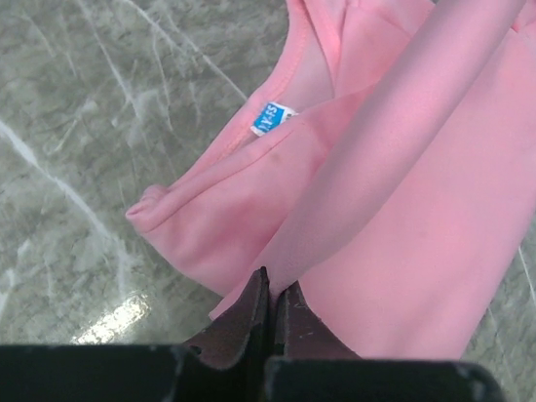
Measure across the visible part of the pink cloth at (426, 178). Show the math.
Actual size ~ 17.8 cm
Edges: (255, 92), (526, 228)
Apparent size = sqrt((526 - 255)**2 + (228 - 92)**2) = 303 px
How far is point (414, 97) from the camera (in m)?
0.135
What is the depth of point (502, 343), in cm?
25.3
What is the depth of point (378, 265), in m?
0.183
